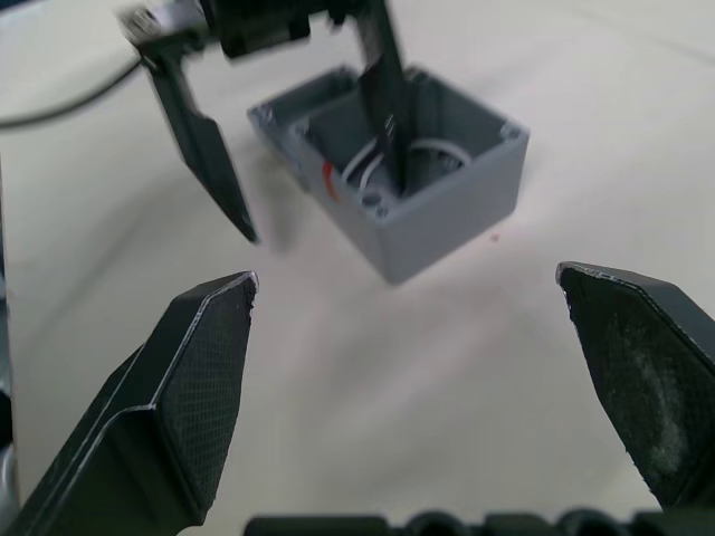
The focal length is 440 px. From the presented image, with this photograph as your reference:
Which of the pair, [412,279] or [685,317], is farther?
[412,279]

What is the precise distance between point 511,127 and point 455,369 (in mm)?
96

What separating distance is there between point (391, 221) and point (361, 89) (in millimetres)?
71

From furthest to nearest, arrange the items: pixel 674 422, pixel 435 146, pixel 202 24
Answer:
pixel 435 146, pixel 202 24, pixel 674 422

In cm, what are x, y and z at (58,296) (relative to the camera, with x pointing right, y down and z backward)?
(-14.6, 1.6, -20.9)

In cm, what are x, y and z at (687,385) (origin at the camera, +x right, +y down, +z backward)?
(4.8, 1.8, -6.3)

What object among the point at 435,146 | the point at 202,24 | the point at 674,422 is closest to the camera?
the point at 674,422

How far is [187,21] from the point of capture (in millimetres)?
148

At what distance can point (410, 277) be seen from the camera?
7.23 inches

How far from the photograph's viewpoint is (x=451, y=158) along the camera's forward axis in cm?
20.0

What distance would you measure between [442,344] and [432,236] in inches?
1.66

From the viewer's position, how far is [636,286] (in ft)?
0.250

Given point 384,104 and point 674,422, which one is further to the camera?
point 384,104

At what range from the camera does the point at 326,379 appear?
0.160 metres

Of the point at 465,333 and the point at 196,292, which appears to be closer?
the point at 196,292

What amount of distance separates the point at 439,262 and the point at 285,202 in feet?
0.277

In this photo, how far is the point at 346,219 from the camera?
0.607 feet

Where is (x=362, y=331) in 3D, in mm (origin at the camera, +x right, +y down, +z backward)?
(1, 26, -172)

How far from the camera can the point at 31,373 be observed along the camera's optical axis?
18.6 centimetres

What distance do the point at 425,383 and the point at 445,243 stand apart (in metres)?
0.059

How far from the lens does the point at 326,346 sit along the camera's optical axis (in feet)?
0.555

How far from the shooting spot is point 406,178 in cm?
19.7

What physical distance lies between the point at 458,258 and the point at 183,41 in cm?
13.4
